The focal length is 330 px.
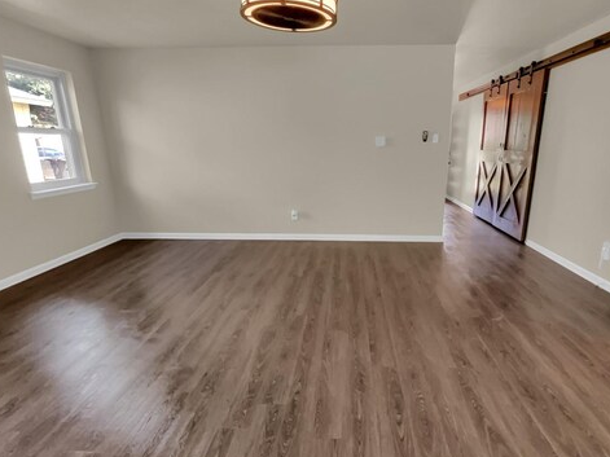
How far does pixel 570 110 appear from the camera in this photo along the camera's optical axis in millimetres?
3232

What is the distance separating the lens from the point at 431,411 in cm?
160

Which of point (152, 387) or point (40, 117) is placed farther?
point (40, 117)

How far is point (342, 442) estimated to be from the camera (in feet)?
4.84

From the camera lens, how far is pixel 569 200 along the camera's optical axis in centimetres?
326

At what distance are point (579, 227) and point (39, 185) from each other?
5.58m

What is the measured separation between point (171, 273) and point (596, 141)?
4308mm

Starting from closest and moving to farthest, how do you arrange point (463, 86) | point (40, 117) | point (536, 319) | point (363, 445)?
point (363, 445) → point (536, 319) → point (40, 117) → point (463, 86)

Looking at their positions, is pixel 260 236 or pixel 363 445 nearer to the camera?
pixel 363 445

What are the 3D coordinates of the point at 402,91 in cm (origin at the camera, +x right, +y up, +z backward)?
(121, 168, -398)

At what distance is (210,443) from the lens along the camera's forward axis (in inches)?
60.1

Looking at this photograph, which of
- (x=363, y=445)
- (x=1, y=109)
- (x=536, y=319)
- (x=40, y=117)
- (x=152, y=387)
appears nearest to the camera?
(x=363, y=445)

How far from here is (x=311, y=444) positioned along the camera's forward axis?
1.48m

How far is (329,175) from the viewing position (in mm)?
4304

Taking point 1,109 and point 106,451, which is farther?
point 1,109

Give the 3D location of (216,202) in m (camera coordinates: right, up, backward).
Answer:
(-1.15, 0.35, -4.58)

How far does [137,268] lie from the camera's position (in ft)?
12.2

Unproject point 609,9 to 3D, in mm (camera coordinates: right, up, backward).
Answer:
(2614, 1878, -2615)

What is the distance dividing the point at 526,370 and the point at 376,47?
3649 millimetres

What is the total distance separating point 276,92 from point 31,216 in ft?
9.42

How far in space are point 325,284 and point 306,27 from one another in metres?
2.06

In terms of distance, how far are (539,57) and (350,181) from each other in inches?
108

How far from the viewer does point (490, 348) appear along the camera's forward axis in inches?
80.9
